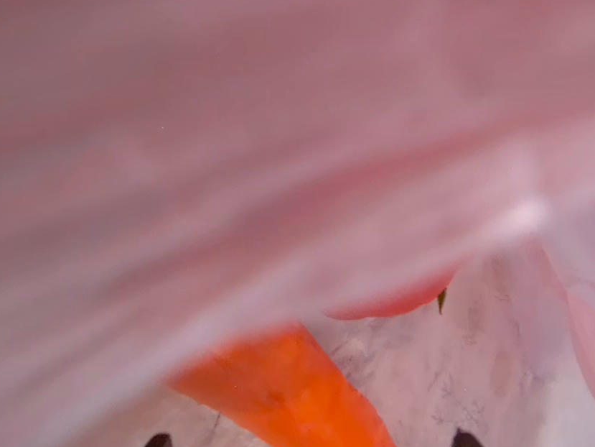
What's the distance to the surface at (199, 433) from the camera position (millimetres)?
~152 mm
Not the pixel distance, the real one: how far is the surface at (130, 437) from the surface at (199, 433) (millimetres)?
~20 mm
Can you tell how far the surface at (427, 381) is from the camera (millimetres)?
~216 mm
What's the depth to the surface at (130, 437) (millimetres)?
~141 mm
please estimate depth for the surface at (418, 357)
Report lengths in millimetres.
~214 mm
